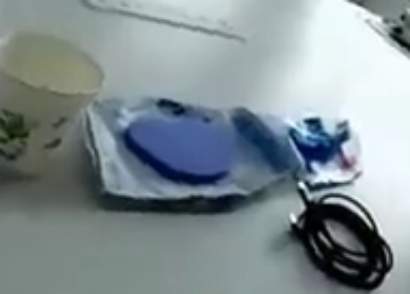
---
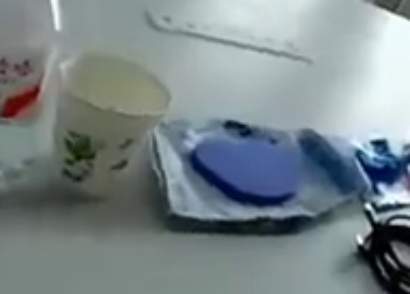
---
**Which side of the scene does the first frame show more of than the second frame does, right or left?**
right

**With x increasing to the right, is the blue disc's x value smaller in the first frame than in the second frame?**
yes

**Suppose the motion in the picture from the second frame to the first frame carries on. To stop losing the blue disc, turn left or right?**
left

